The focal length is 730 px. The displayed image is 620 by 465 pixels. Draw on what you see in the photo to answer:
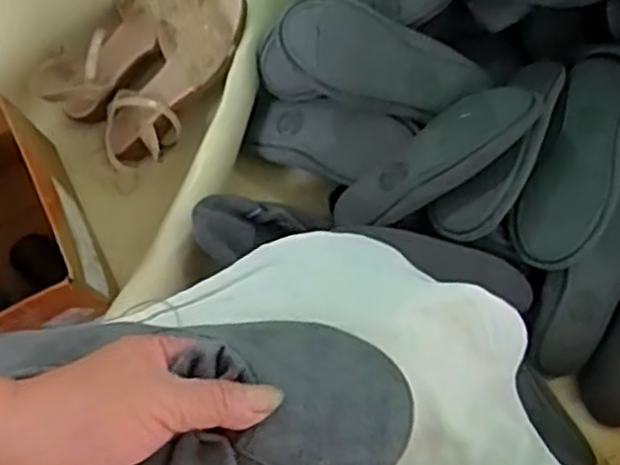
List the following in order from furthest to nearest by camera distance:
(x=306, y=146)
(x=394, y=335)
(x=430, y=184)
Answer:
1. (x=306, y=146)
2. (x=430, y=184)
3. (x=394, y=335)

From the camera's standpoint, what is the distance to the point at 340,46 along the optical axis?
76.8 cm

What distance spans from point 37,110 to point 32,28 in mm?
102

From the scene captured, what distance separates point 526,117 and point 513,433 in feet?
1.118

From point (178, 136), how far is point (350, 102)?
0.218 metres

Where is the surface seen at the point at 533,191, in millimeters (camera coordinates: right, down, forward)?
(236, -43, 771)

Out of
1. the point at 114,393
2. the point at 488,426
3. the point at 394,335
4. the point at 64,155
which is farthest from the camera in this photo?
the point at 64,155

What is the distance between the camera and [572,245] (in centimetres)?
73.9

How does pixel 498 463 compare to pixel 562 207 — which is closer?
pixel 498 463

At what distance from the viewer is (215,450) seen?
352mm

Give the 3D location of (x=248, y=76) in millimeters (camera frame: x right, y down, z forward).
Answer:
(-70, -179, 846)

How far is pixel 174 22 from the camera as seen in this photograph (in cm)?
83.3

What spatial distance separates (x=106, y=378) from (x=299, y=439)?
9.8 centimetres

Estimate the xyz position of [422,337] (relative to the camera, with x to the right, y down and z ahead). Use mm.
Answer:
(67, 63, 437)

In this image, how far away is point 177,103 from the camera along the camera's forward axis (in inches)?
34.55

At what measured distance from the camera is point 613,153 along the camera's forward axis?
75.1 cm

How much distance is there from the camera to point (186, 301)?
17.96 inches

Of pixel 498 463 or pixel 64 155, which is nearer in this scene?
pixel 498 463

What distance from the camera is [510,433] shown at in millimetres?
497

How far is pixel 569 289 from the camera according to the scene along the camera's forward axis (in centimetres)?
79.3

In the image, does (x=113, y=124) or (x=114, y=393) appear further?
(x=113, y=124)

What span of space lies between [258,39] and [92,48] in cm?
21.0

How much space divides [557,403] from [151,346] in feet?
1.986
